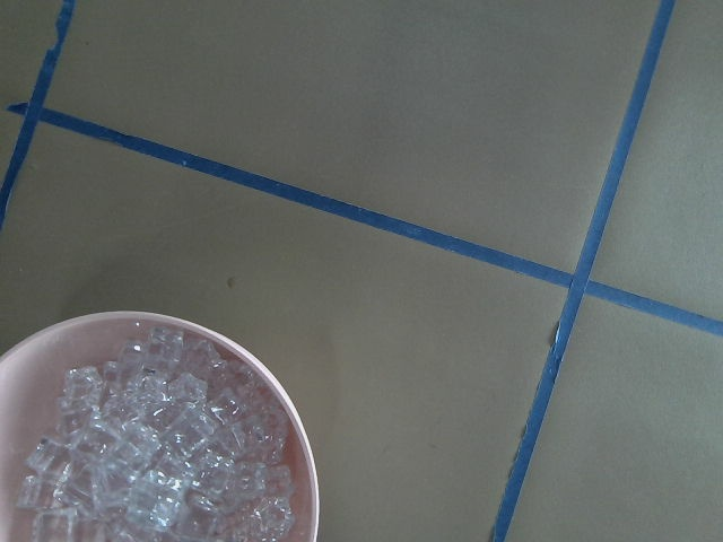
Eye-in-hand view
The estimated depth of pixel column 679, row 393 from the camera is 37 cm.
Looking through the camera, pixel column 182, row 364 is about 33 cm away.
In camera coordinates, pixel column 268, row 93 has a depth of 37 cm.
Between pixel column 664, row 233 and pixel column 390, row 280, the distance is 20 cm.
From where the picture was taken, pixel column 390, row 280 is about 37 cm away.
